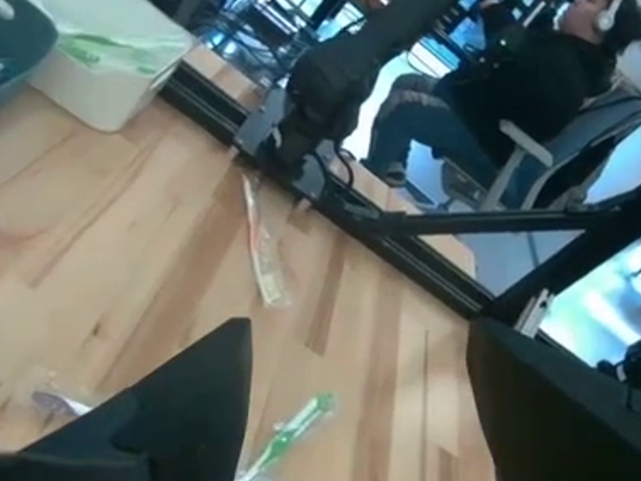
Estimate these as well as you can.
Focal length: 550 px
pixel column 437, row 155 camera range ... 2.33 metres
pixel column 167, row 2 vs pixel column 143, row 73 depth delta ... 1.80 metres
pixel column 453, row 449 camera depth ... 0.57 metres
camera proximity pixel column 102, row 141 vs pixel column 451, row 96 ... pixel column 102, row 141
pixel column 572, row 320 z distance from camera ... 3.25 metres
